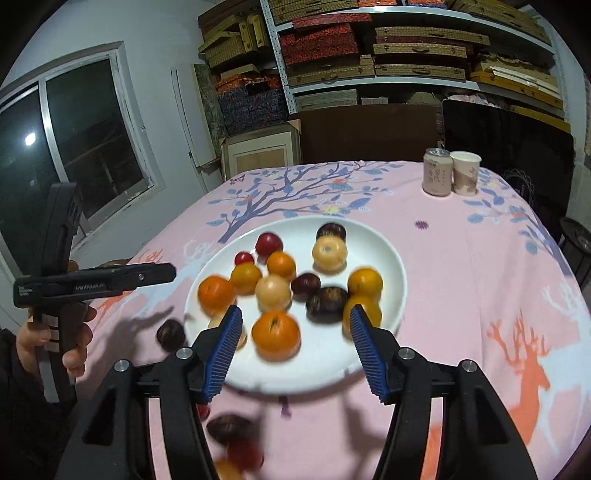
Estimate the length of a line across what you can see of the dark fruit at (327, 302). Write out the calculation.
Physical size: about 3.7 cm
Opposite edges: (327, 287), (327, 323)
Size in the image = 323 - 287 = 36 px
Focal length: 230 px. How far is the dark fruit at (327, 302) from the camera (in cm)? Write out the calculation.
Distance from the camera = focal length * physical size / size in the image = 230 * 3.7 / 36 = 23.6 cm
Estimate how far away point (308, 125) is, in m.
1.246
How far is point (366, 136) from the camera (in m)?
1.146
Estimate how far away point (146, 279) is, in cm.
16.9
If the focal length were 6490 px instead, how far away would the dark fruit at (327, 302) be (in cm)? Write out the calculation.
Distance from the camera = focal length * physical size / size in the image = 6490 * 3.7 / 36 = 667.0 cm
